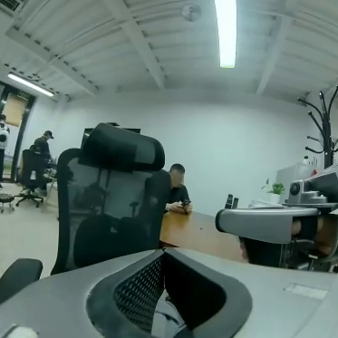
Estimate depth: the point at [226, 80]. [meters] Roughly is fine. 2.0 m
1.2 m — is the point at [203, 81] closer than that to the camera? (yes/no) No
How far away does the point at [228, 180] sit from the point where this was shot? [meters] Roughly is fine. 1.9 m
Looking at this photo, what's the depth of the point at [195, 70]? [meters] Roughly is fine. 2.0 m
Next, the distance between the point at [93, 106] and the point at [226, 80]. [meters] Roughly is fine. 2.8 m
Is the point at [93, 106] more than 2 m from where the picture was taken? (yes/no) Yes
I need to know if the point at [154, 62] is closer than 0.8 m to the camera. (yes/no) No
How far away from the viewer does the point at [180, 156] sit? [meters] Roughly is fine. 2.1 m
